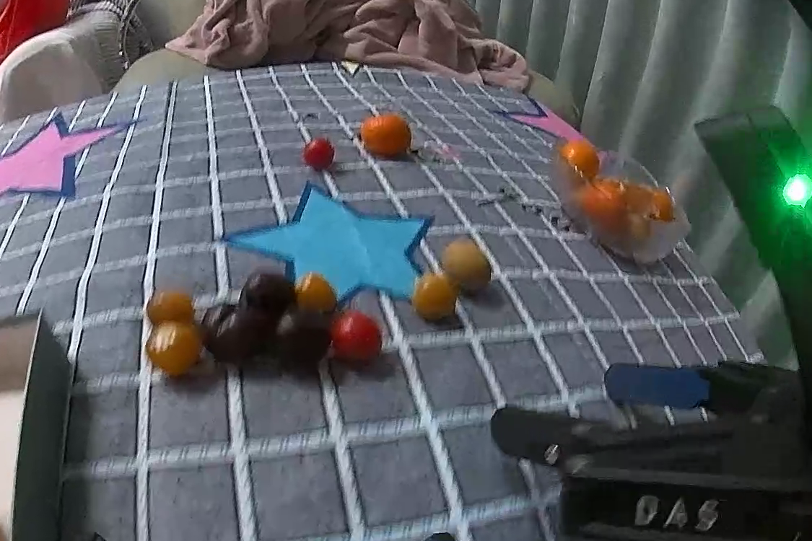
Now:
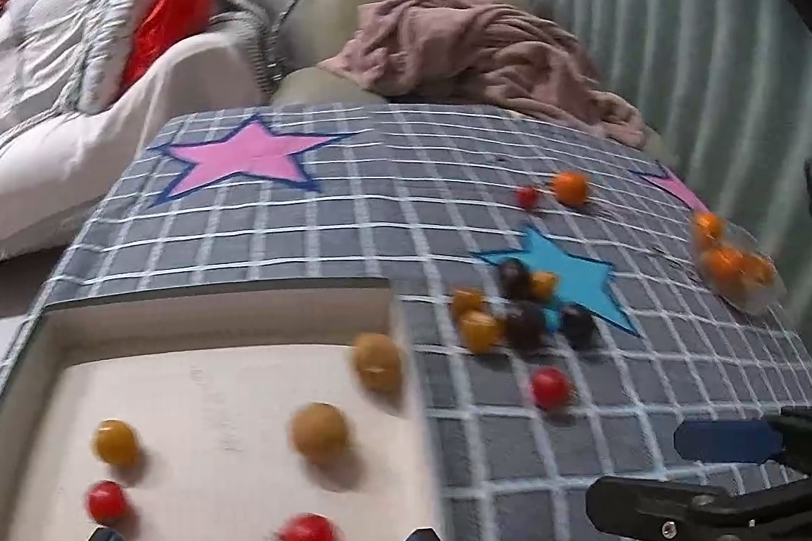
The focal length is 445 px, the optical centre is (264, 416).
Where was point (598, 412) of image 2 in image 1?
[349, 438]
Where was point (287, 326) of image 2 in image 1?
out of view
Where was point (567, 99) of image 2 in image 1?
[439, 49]
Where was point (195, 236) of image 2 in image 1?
out of view
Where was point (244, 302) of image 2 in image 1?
out of view
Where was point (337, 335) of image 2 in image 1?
[19, 379]
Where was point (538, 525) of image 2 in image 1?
out of view
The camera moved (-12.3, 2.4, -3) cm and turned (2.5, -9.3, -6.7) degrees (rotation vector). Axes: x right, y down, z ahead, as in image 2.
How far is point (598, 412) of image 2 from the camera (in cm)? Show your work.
In image 1: (349, 438)
Lens distortion: too large to triangulate
Depth ≈ 19.4 cm
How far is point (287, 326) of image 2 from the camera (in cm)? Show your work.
In image 1: out of view, so can't triangulate
Depth ≈ 24.0 cm
